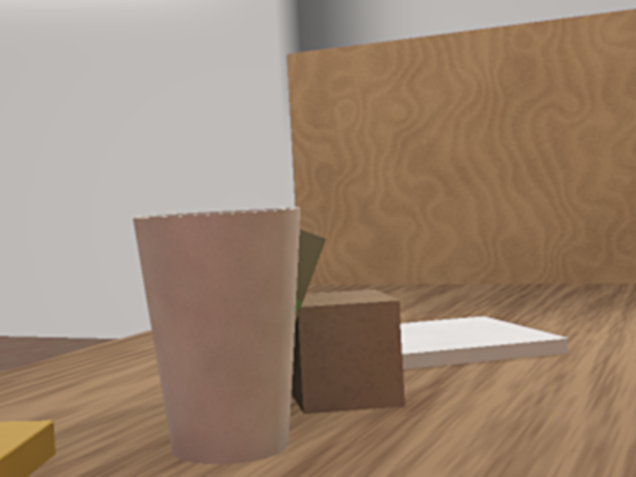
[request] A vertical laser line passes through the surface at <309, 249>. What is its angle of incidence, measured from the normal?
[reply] 90 deg.
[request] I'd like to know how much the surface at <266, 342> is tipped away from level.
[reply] 84 deg.
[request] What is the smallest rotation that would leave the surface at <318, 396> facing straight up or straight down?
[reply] 90 deg.
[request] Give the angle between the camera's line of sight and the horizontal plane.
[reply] 3 deg.
